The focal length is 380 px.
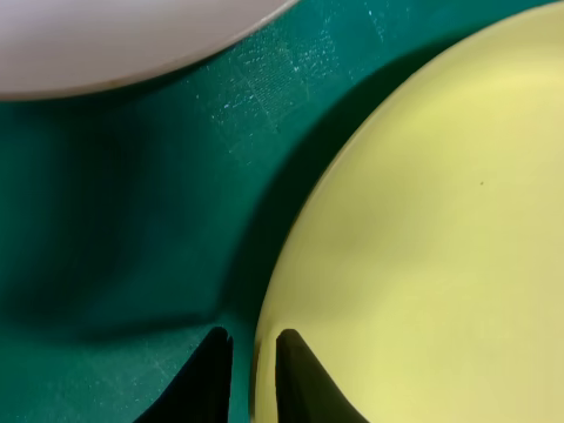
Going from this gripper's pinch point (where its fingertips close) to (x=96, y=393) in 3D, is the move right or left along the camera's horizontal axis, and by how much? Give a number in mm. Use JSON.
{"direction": "left", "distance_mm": 42}

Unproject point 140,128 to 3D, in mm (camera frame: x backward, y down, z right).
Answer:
(-90, -20, -34)

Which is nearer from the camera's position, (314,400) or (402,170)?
(314,400)

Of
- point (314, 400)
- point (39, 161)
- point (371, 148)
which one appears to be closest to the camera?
point (314, 400)

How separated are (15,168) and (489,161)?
127 millimetres

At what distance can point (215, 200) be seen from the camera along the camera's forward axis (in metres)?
0.099

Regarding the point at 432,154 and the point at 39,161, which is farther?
the point at 432,154

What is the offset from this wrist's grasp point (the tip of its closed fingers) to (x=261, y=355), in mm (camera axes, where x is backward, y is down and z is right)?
(-13, 7, 2)

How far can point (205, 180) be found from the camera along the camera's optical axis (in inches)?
3.83

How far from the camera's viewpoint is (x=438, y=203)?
11.4 cm

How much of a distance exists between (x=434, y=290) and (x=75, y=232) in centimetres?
10.4

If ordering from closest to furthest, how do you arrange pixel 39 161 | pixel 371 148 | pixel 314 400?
pixel 314 400
pixel 39 161
pixel 371 148

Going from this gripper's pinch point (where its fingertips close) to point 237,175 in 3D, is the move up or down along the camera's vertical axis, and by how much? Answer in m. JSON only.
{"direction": "up", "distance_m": 0.043}

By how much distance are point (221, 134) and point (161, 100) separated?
0.017 m

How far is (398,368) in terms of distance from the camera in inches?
4.83

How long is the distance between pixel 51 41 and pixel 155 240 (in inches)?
1.96

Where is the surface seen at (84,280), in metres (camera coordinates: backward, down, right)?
(-0.093, 0.017, -0.050)

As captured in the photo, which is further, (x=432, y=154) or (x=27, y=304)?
(x=432, y=154)

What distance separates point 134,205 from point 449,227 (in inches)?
3.55

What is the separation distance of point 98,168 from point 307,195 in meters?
0.053

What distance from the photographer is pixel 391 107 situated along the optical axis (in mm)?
105

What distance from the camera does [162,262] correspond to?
9.8 centimetres

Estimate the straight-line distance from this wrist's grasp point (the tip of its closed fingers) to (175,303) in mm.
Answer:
24

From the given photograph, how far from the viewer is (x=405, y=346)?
12.2 centimetres

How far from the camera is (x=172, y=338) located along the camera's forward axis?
103 mm

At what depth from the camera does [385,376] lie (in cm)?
12.2

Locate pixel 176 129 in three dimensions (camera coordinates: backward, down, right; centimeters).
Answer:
(-9.3, -2.0, -2.6)
